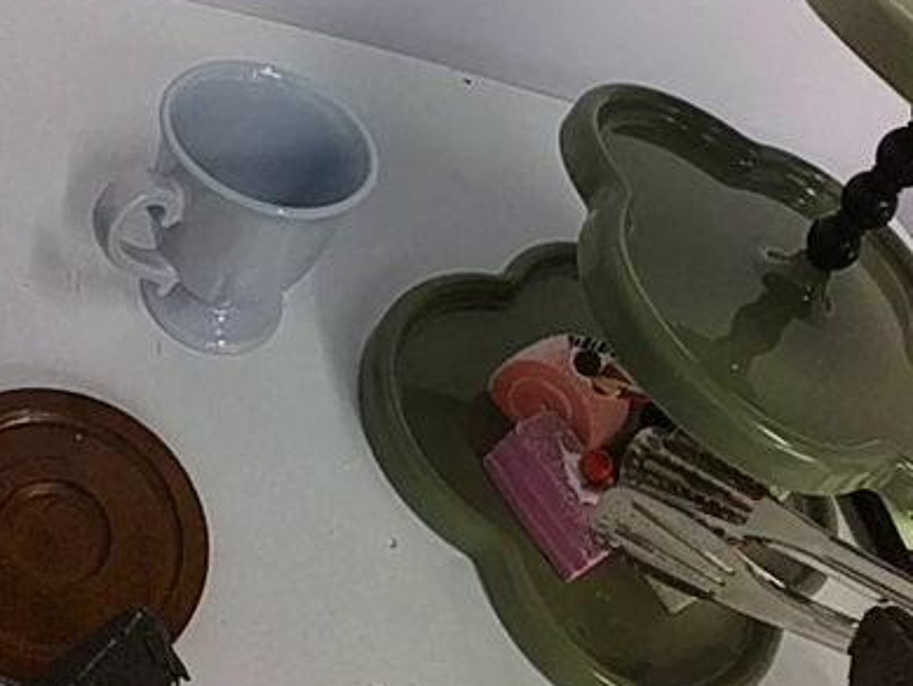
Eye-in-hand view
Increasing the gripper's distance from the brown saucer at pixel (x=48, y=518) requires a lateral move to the right.
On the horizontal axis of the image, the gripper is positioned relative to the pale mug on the right.
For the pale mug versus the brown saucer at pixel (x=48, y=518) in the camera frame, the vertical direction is up.
